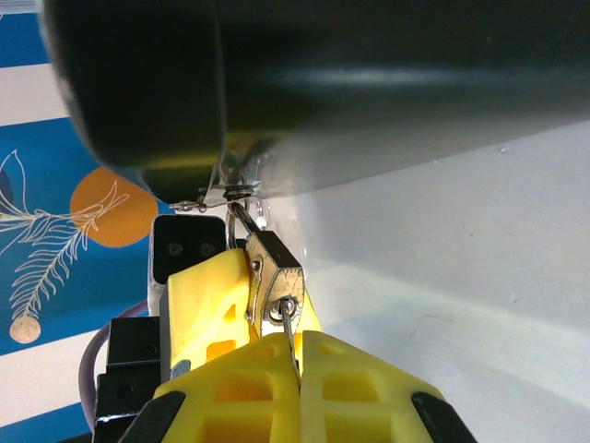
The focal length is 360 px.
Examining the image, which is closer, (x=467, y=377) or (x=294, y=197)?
(x=467, y=377)

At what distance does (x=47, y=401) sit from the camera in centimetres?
67.1

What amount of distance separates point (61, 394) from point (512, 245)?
822 mm

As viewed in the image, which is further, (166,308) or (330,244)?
(330,244)

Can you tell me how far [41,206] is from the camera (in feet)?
2.23

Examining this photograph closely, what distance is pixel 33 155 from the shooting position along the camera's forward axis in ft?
2.23

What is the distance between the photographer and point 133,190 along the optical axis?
0.72 m

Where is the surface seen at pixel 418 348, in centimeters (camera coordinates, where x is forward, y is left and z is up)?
(17.8, -6.2, -6.2)

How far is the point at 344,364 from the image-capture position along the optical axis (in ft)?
0.24

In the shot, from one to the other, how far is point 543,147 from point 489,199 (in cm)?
2.5

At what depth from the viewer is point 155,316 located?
19.6 cm

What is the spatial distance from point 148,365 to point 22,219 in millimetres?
678

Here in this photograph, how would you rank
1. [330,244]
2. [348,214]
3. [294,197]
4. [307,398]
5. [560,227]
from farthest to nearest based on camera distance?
[294,197] → [330,244] → [348,214] → [560,227] → [307,398]

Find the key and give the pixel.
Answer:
[289,327]

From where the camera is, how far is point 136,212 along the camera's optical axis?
2.358 ft

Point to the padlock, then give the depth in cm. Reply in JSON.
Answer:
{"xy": [275, 278], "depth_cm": 10.6}

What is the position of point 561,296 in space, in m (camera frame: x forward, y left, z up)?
(0.098, -0.074, -0.021)

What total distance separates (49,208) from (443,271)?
29.58 inches

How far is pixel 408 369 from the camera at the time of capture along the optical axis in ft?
0.63
